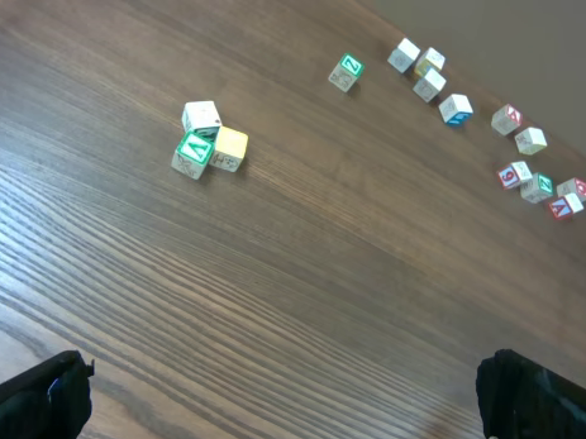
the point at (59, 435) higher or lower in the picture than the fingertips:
Lower
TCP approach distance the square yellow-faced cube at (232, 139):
339 mm
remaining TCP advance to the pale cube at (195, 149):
315 mm
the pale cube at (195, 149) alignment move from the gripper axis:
Left by 91 mm; down by 33 mm
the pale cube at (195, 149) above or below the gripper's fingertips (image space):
Above
